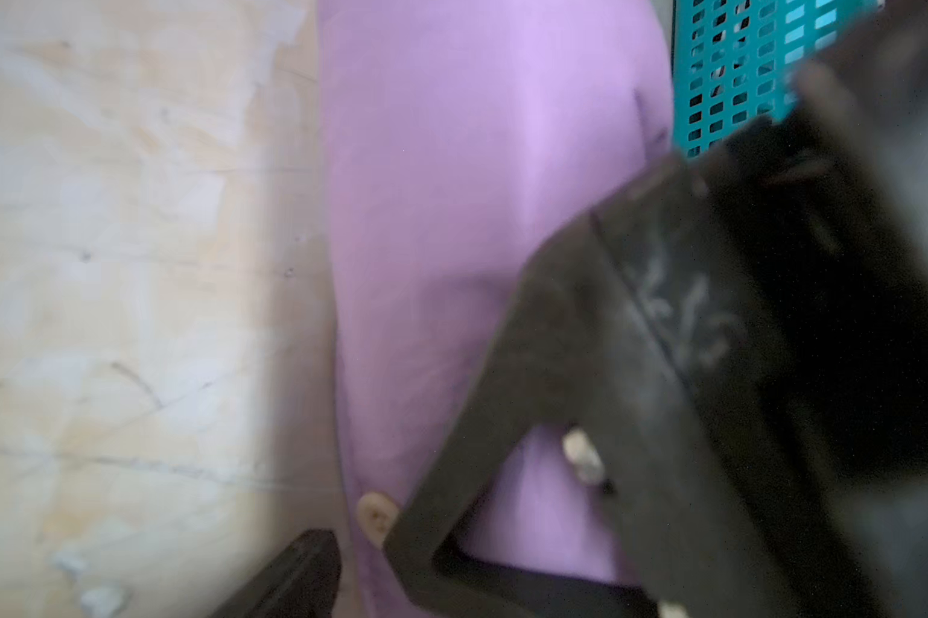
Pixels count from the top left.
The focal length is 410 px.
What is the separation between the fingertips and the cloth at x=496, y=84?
I estimate 93 millimeters.
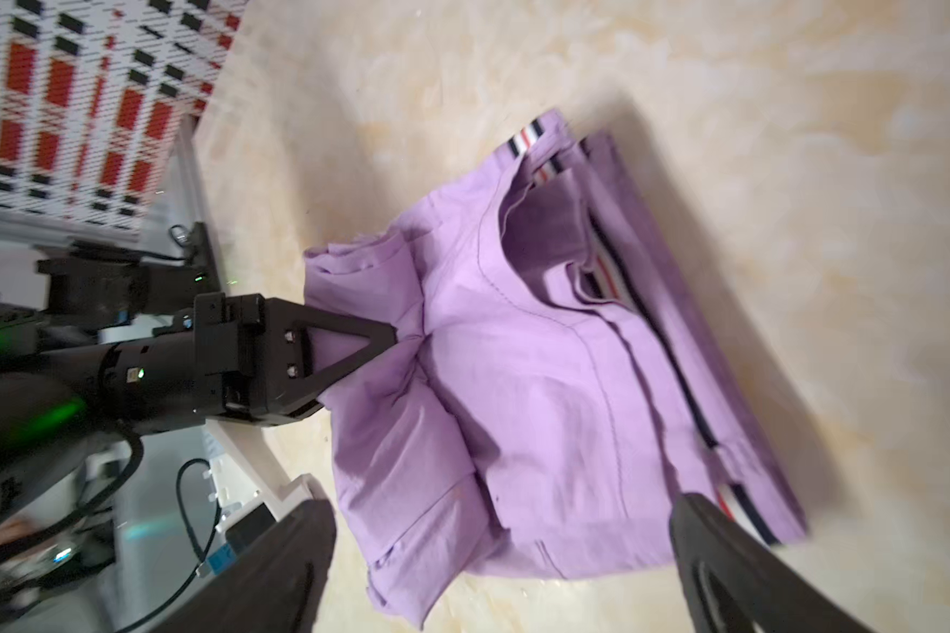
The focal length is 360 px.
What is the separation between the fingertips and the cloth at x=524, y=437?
I estimate 107 millimeters.
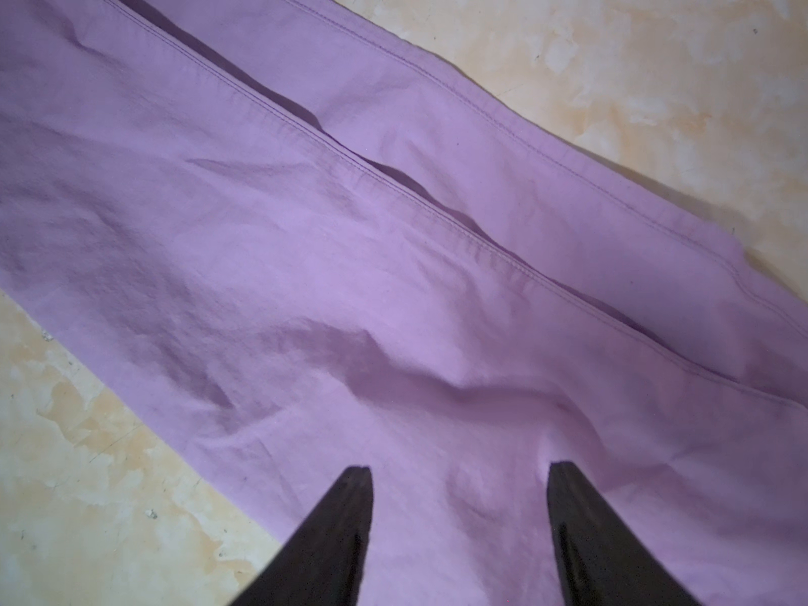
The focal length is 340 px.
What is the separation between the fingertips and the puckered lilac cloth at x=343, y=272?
I estimate 124 millimeters.
